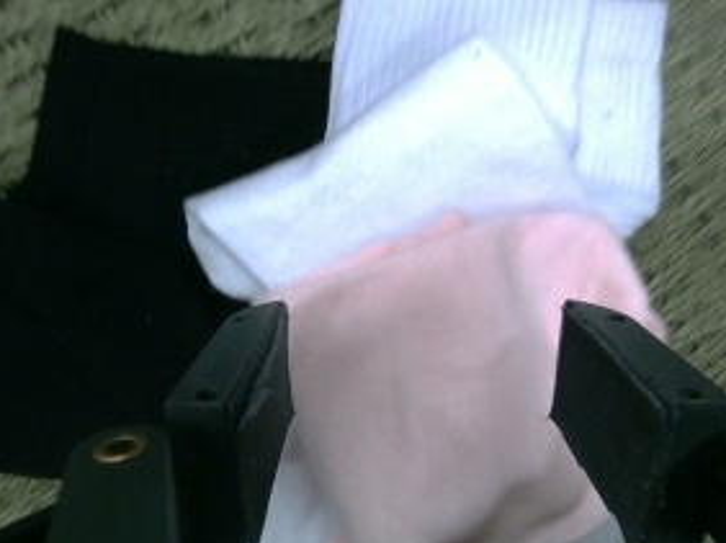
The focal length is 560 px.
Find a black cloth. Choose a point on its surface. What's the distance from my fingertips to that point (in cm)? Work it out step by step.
Where the fingertips would meet: at (418, 346), depth ~ 11.4 cm
Black cloth: at (27, 310), depth ~ 13.3 cm
Ahead = object depth - fingertip depth = 13.3 - 11.4 = 1.9 cm
Right of the fingertips ~ -9.2 cm
Down from the fingertips ~ -0.7 cm
Distance = sqrt(ahead**2 + right**2 + down**2) = sqrt(1.9**2 + (-9.2)**2 + (-0.7)**2) = 9.4 cm
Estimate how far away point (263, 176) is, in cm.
13.6
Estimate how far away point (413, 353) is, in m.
0.129
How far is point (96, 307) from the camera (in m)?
0.133
